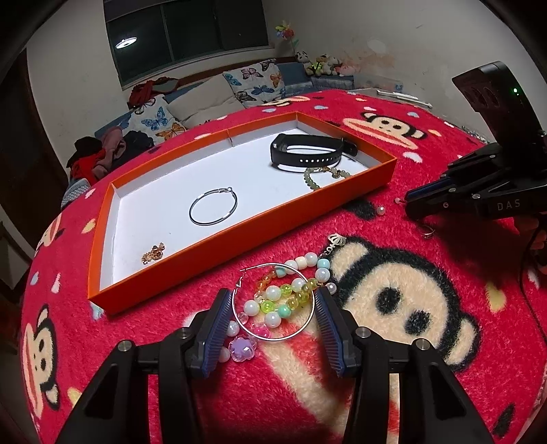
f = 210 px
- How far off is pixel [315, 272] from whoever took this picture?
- About 13.5 cm from the camera.
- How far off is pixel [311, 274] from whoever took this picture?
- About 13.9 cm from the camera.
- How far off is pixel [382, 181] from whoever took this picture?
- About 18.6 cm from the camera.
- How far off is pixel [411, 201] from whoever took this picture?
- About 15.2 cm from the camera.
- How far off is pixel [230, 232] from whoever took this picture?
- About 13.4 cm from the camera.
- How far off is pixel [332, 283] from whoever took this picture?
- About 13.0 cm from the camera.
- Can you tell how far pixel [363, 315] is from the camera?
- Roughly 11.5 cm.
